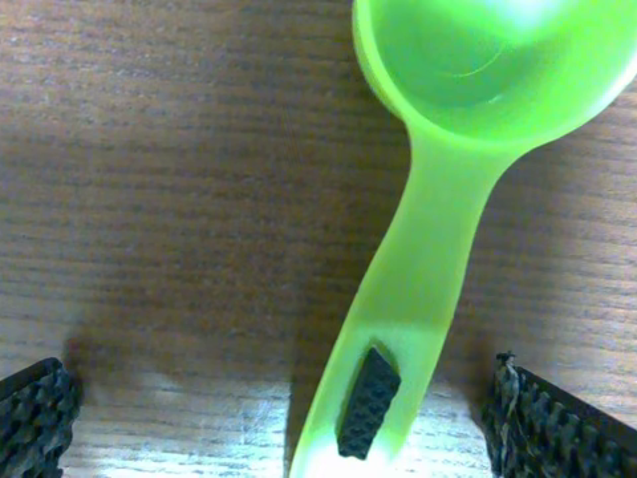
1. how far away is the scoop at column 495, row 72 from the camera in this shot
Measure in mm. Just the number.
84
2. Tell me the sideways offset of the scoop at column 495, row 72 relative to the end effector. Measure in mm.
42 to the right
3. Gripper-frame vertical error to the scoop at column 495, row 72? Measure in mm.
65 up
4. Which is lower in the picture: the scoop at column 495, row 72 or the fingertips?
the fingertips
